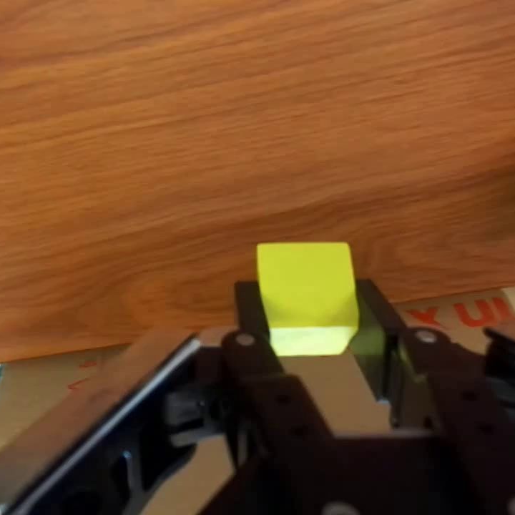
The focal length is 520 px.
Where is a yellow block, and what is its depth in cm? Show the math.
Location: (306, 280)
Opposite edges: (304, 243), (313, 355)
Span in the image = √((313 − 304)² + (355 − 243)²) = 112 px
Actual span ≈ 3.7 cm
Distance from the camera = focal length × actual span / span in the image = 520 × 3.7 / 112 = 17.2 cm
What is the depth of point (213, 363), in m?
0.125
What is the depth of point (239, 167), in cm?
33.3
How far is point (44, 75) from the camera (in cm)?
31.3
